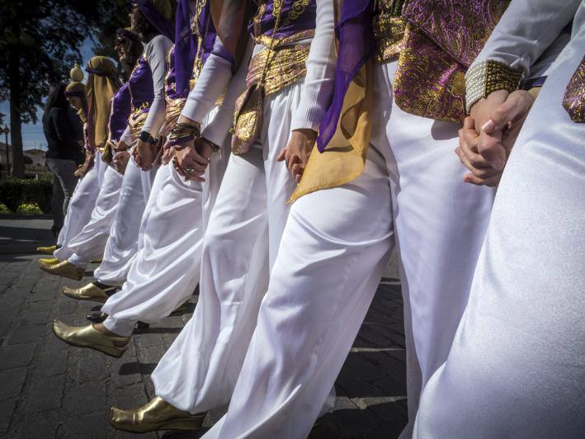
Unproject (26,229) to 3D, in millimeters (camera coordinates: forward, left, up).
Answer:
(8331, 5651, -220)

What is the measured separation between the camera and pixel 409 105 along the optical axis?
3.60 feet

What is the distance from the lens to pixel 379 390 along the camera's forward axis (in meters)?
2.05

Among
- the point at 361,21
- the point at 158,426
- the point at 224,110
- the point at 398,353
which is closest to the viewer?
the point at 361,21

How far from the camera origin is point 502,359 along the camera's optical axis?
58 cm

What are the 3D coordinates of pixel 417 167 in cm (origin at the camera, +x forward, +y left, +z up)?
(111, -37, 15)

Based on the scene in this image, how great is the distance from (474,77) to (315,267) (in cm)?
64

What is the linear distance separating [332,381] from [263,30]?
1446mm

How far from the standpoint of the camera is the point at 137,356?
7.66ft

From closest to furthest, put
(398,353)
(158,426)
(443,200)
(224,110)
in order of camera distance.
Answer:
(443,200) < (158,426) < (224,110) < (398,353)

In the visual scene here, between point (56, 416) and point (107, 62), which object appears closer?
point (56, 416)

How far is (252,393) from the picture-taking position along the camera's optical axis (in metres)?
1.17

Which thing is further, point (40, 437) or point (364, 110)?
point (40, 437)

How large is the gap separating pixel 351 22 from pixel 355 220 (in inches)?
25.1

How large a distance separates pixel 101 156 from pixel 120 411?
3177 millimetres

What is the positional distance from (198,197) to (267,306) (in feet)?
4.27

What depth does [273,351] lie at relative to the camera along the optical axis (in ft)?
3.78

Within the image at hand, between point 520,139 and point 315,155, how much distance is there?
68 centimetres

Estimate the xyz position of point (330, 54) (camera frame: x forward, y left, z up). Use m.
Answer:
(1.37, -0.14, 0.59)

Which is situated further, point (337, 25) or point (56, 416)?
point (56, 416)

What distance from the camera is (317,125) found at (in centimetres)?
137

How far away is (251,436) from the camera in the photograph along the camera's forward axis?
113cm

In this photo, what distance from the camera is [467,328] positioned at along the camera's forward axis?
654 millimetres
